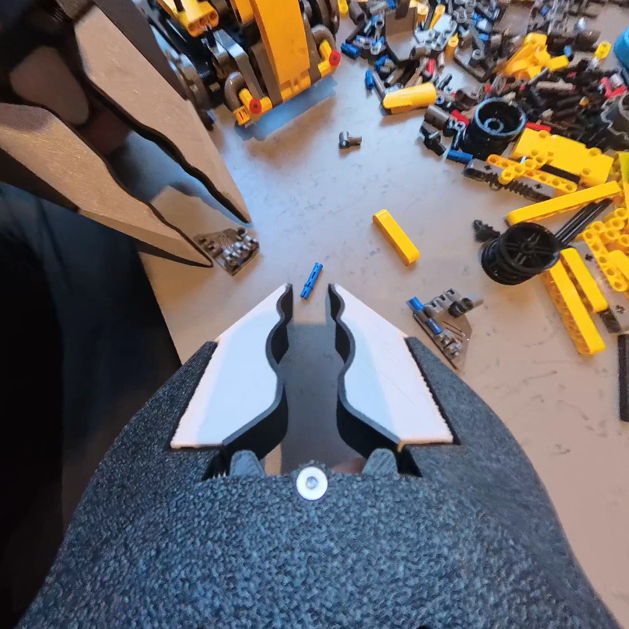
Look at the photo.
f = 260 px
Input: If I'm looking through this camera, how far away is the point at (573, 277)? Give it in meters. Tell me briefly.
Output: The distance between the lens and the point at (573, 277) is 0.152 meters.
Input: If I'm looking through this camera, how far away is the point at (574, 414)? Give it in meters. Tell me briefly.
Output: The distance between the lens and the point at (574, 414) is 0.140 meters.
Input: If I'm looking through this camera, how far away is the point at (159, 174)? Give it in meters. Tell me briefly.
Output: The distance between the lens and the point at (159, 174) is 0.190 meters.
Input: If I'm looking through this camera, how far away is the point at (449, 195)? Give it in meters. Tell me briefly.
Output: The distance between the lens and the point at (449, 195) is 0.176 meters.
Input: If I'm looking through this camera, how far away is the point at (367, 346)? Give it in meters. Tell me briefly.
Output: The distance between the lens and the point at (367, 346) is 0.093 meters.
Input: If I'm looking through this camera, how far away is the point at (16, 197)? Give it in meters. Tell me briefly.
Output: The distance between the lens and the point at (16, 197) is 0.259 meters.
